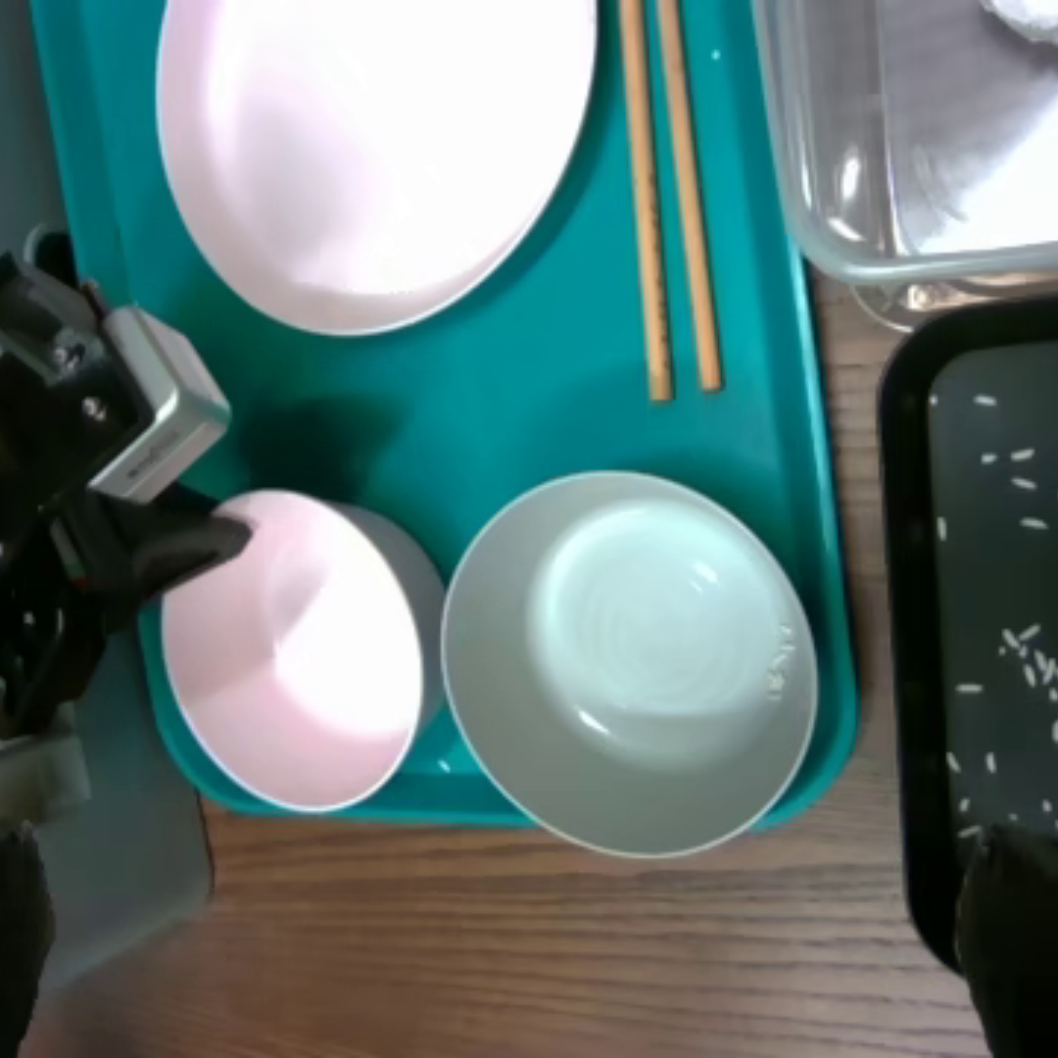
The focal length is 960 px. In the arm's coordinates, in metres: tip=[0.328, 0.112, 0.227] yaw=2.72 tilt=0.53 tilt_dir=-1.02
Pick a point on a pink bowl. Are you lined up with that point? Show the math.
Pink bowl: pixel (304, 627)
Going straight down, the gripper lands at: (820, 550)
Error right in the picture ≈ -0.201 m
Error up in the picture ≈ -0.048 m
Picture right, in the arm's axes = (cos(yaw), sin(yaw)) = (cos(2.72), sin(2.72)) = (-0.912, 0.409)
Picture up, in the arm's axes = (-sin(yaw), cos(yaw)) = (-0.409, -0.912)
Move = error right × picture right + error up × picture up = -0.201 × (-0.912, 0.409) + (-0.048) × (-0.409, -0.912) = (0.203, -0.038) m
New position = tip + move = (0.328, 0.112) + (0.203, -0.038) = (0.531, 0.074) m
Distance to move = √(0.203² + (-0.038)²) = 0.207 m
Lined up (within 0.02 m)? 0.207 ≥ 0.02, so no
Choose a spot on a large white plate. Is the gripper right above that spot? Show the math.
Large white plate: pixel (368, 121)
Going straight down, the gripper lands at: (820, 550)
Error right in the picture ≈ -0.171 m
Error up in the picture ≈ 0.148 m
Picture right, in the arm's axes = (cos(yaw), sin(yaw)) = (cos(2.72), sin(2.72)) = (-0.912, 0.409)
Picture up, in the arm's axes = (-sin(yaw), cos(yaw)) = (-0.409, -0.912)
Move = error right × picture right + error up × picture up = -0.171 × (-0.912, 0.409) + 0.148 × (-0.409, -0.912) = (0.095, -0.205) m
New position = tip + move = (0.328, 0.112) + (0.095, -0.205) = (0.423, -0.093) m
Distance to move = √(0.095² + (-0.205)²) = 0.226 m
Lined up (within 0.02 m)? 0.226 ≥ 0.02, so no
